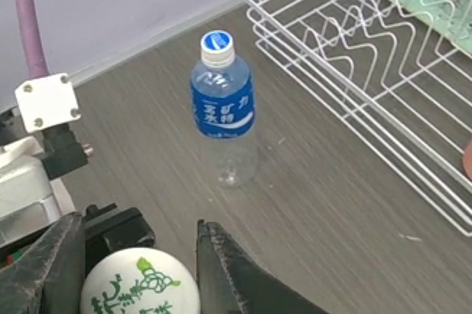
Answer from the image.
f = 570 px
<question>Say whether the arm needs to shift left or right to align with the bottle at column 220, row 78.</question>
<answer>right</answer>
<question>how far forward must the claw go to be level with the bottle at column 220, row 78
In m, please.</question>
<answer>0.328 metres</answer>
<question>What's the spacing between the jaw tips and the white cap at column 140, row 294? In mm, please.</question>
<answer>27 millimetres</answer>
